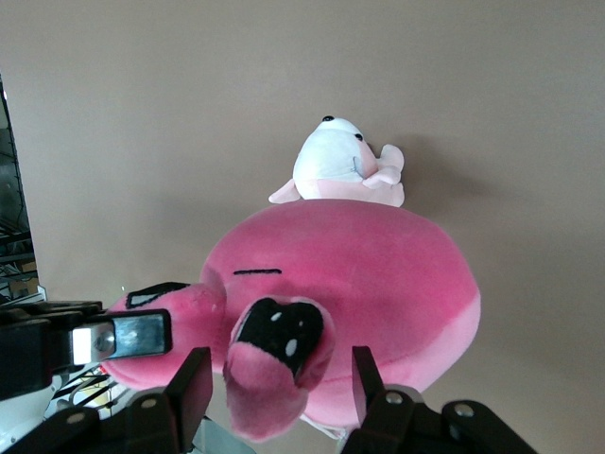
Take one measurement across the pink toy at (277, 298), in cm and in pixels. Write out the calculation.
True span ≈ 13.2 cm
Edges: (240, 224), (342, 426)
Apparent span = √((342 - 240)² + (426 - 224)²) = 226 px
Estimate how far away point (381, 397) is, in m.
0.114
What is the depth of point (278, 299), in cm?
17.3
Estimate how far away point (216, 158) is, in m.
0.743
